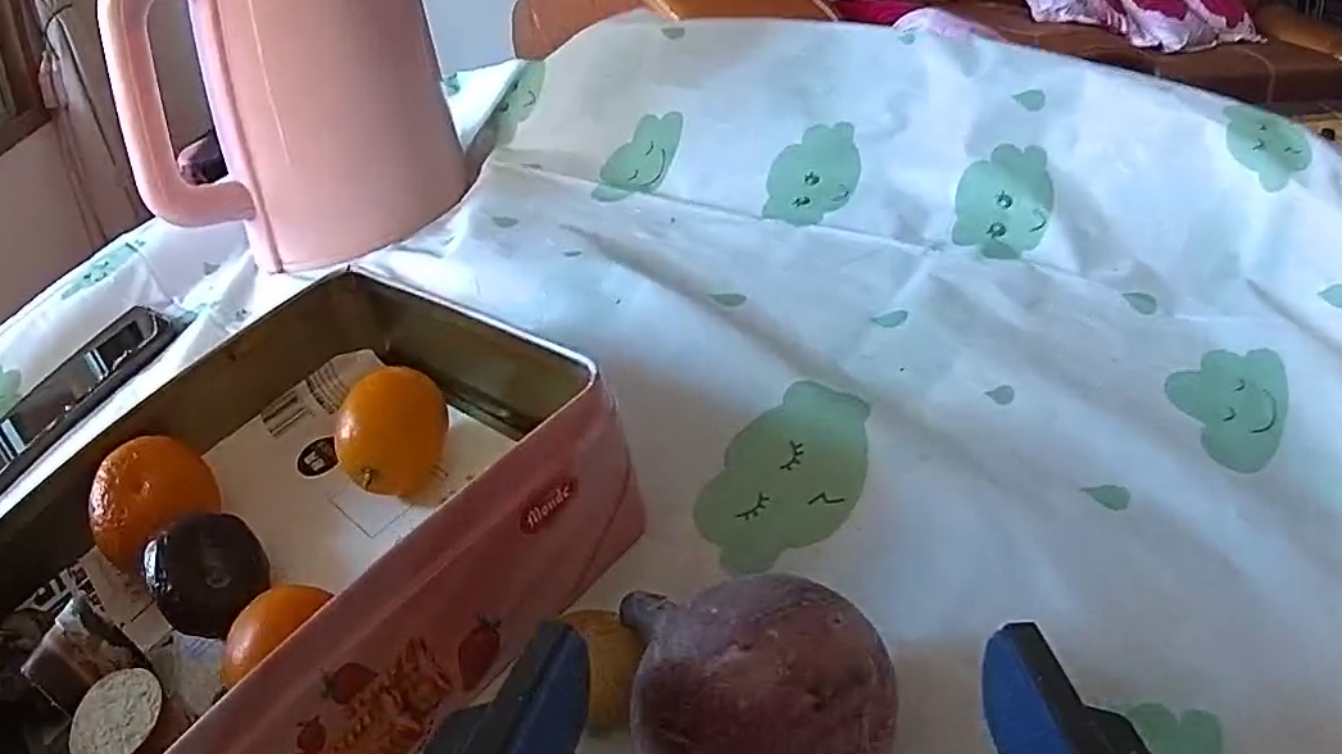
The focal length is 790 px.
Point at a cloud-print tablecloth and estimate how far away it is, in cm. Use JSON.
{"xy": [1095, 346], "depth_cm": 25.8}
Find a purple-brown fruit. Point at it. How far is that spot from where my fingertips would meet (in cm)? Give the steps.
Where the fingertips would meet: at (789, 650), depth ≈ 12.9 cm
Purple-brown fruit: at (765, 704), depth ≈ 11.4 cm
Ahead = object depth - fingertip depth = 11.4 - 12.9 = -1.5 cm
Right of the fingertips ≈ -0.4 cm
Down from the fingertips ≈ 0.5 cm
Straight-line distance = √(ahead² + right² + down²) = √((-1.5)² + (-0.4)² + 0.5²) = 1.6 cm
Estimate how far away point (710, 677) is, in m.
0.12
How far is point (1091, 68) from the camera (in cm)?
31.4
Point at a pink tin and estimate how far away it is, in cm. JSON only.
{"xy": [466, 652], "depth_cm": 16.3}
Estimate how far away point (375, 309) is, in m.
0.26
